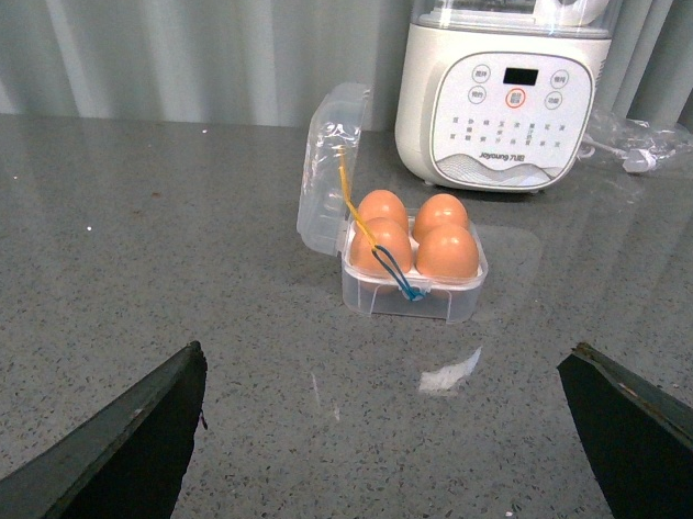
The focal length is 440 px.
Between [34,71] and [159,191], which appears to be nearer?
[159,191]

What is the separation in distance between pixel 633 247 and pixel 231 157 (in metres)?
0.476

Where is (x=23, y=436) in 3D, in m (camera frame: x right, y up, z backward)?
(-0.161, -0.088, -0.214)

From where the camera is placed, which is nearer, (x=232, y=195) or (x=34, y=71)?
(x=232, y=195)

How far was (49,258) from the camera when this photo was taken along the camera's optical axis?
0.353 m

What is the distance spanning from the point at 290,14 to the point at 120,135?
30.9 cm

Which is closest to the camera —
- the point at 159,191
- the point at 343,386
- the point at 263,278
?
the point at 343,386

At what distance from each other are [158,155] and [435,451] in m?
0.521

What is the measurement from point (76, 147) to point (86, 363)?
45.4cm

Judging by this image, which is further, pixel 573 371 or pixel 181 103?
pixel 181 103

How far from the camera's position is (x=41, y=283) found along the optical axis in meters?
0.323

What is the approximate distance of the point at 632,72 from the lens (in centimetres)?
67.1

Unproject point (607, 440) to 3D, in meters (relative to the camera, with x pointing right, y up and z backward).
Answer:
(0.052, -0.036, -0.086)

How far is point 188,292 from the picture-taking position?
0.321 metres

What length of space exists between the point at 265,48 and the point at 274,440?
2.000 feet

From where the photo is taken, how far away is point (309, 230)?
0.289m

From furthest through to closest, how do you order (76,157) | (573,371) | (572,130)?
1. (76,157)
2. (572,130)
3. (573,371)

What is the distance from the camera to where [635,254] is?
408 mm

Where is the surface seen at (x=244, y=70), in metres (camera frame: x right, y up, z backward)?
(-0.161, 0.297, -0.691)

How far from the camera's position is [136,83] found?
706 millimetres

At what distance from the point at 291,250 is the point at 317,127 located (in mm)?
141

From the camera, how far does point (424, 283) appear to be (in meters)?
0.285

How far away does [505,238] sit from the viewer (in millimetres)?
420
